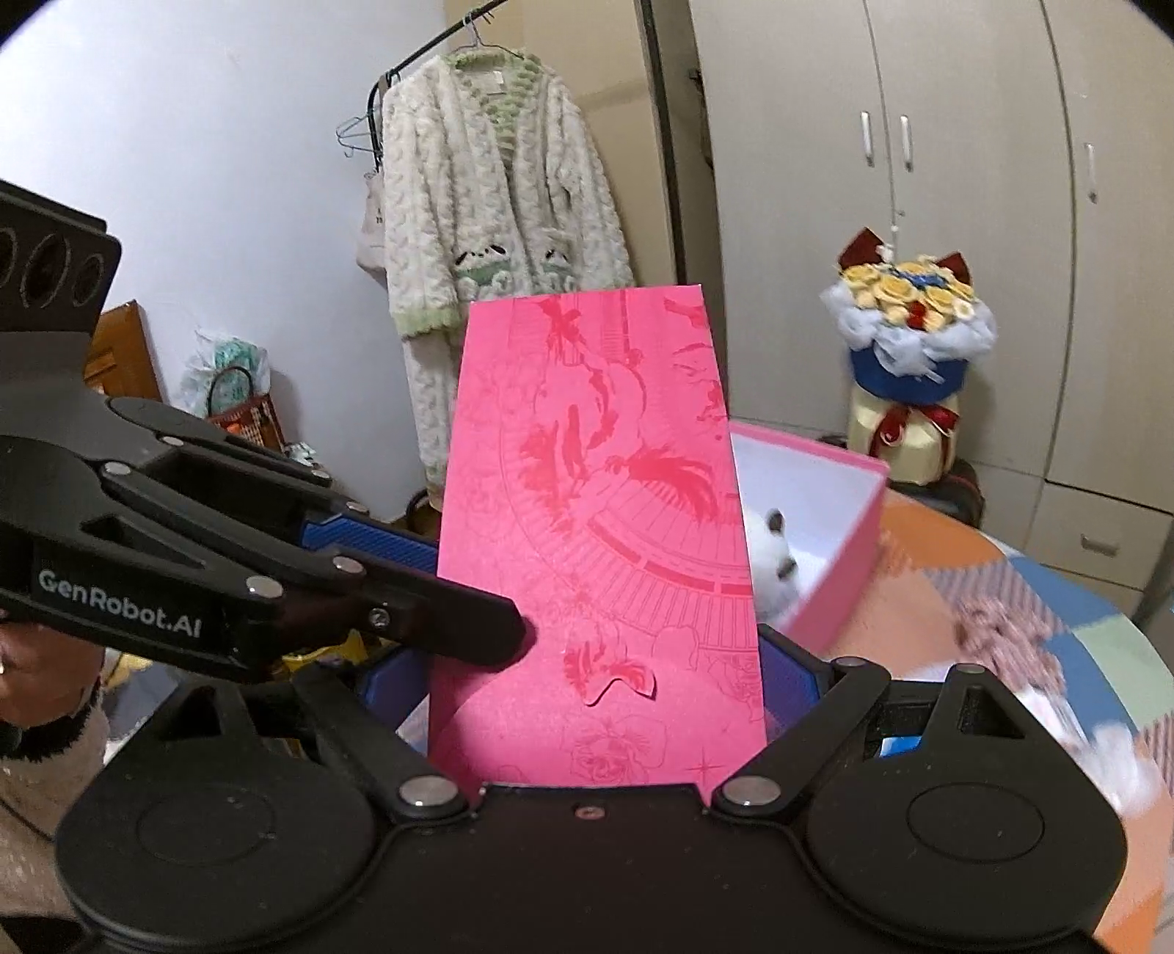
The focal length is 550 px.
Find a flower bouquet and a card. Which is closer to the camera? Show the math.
Flower bouquet: pixel (909, 322), depth ≈ 62.6 cm
Card: pixel (593, 514), depth ≈ 14.1 cm
Depths: 14.1 < 62.6
Closer to the camera: card
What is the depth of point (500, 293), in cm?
102.7
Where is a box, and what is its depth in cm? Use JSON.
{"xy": [852, 543], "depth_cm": 31.9}
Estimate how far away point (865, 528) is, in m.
0.342
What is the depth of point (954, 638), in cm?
34.7
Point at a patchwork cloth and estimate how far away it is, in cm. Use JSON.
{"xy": [1026, 588], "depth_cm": 38.5}
